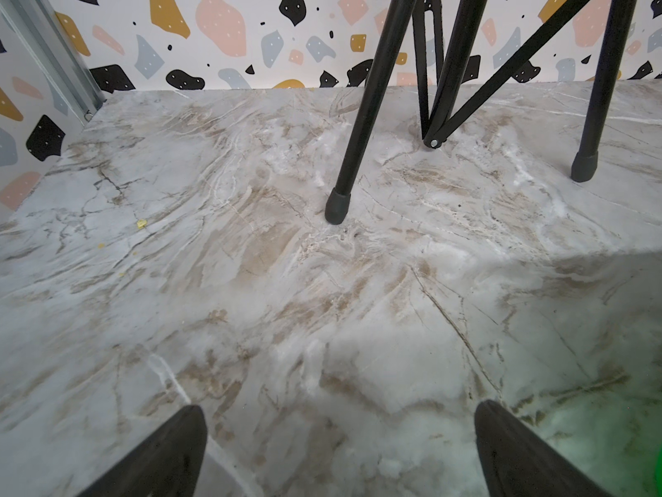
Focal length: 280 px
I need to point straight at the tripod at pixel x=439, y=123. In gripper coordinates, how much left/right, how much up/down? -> It's 0.093m right and 0.076m up in the gripper's frame.
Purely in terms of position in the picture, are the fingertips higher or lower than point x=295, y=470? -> The fingertips are higher in the picture.
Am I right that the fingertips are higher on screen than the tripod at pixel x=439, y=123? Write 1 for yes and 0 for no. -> 0.
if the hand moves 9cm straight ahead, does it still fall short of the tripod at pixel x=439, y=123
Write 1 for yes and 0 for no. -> 1
